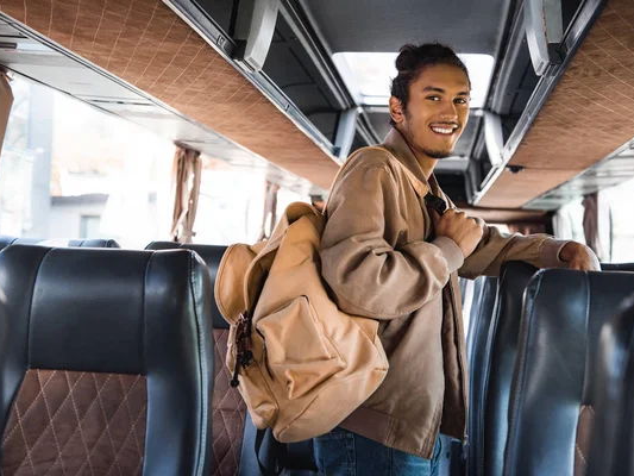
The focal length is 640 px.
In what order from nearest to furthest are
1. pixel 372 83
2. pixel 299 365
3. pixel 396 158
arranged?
pixel 299 365 < pixel 396 158 < pixel 372 83

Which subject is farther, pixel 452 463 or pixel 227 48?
pixel 227 48

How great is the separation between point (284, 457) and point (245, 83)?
394cm

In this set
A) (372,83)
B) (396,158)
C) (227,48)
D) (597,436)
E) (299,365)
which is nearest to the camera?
(597,436)

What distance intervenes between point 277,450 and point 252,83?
149 inches

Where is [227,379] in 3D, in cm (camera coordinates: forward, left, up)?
(312, 43, -69)

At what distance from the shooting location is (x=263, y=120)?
7261 millimetres

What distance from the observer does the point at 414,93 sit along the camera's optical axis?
78.0 inches

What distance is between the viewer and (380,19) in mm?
6997

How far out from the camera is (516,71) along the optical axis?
26.5ft

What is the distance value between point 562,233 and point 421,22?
1053 cm

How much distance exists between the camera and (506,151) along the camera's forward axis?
352 inches

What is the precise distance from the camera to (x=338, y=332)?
5.26 ft

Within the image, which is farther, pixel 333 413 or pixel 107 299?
pixel 107 299

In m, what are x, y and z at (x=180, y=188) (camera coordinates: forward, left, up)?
(9.69, 2.07, 0.75)

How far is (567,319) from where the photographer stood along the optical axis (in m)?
1.70

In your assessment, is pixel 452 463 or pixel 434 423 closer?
pixel 434 423

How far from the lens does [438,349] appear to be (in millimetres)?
1786

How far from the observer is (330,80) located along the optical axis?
349 inches

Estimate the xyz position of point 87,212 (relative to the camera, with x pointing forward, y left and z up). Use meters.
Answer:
(9.41, 3.37, 0.37)

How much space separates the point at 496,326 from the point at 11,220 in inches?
223

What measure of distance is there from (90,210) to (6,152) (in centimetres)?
338

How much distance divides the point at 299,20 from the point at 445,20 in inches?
63.1
